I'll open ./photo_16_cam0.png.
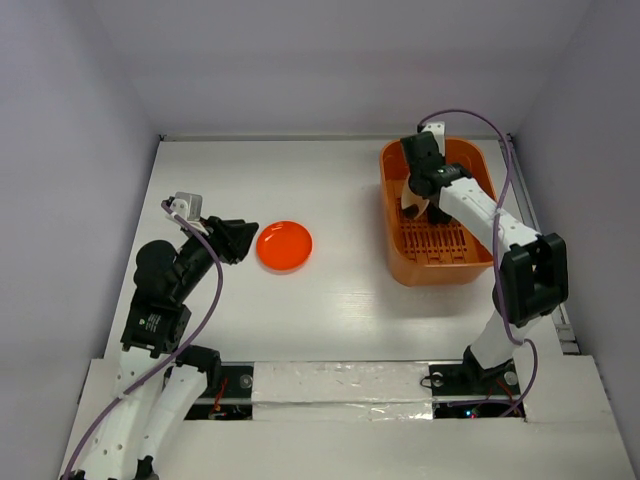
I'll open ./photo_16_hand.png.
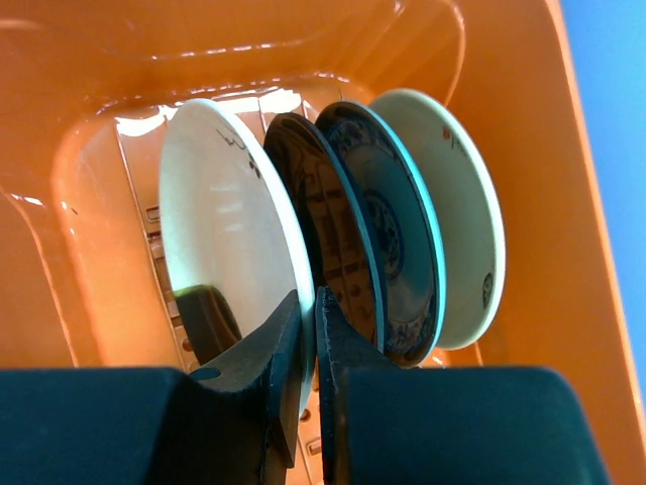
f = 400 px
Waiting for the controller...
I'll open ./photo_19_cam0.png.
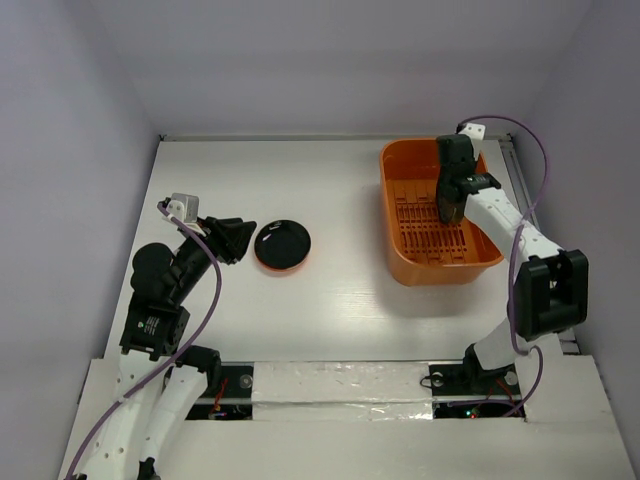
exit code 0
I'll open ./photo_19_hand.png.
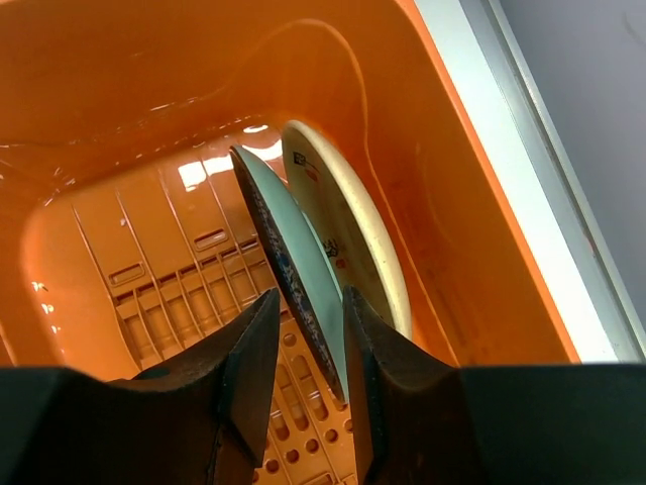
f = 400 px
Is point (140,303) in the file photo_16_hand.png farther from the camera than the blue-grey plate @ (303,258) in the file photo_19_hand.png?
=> Yes.
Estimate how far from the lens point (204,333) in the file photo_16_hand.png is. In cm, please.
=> 22.7 cm.
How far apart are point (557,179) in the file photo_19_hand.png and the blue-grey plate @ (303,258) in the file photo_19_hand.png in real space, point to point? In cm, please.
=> 31.7 cm.
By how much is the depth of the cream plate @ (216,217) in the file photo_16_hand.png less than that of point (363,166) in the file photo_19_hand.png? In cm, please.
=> 6.8 cm.
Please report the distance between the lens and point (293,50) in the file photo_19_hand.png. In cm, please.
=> 22.6 cm.
